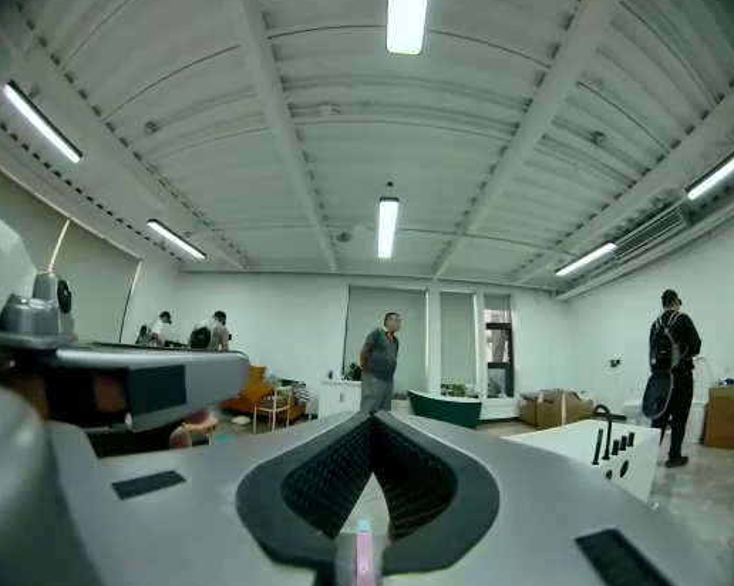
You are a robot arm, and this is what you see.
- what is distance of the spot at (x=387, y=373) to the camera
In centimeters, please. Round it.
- The camera is separated from the spot at (x=387, y=373) by 241cm.
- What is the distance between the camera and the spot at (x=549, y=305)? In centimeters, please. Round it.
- Along the camera's viewing axis, the spot at (x=549, y=305) is 381cm out.
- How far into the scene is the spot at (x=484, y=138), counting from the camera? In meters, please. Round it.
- In camera coordinates, the spot at (x=484, y=138) has a depth of 1.44m.
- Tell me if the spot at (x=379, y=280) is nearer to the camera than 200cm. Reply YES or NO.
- NO
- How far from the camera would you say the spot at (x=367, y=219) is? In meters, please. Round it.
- The camera is separated from the spot at (x=367, y=219) by 2.72m.
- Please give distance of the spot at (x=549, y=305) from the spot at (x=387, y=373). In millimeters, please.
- The distance from the spot at (x=549, y=305) to the spot at (x=387, y=373) is 4071mm.
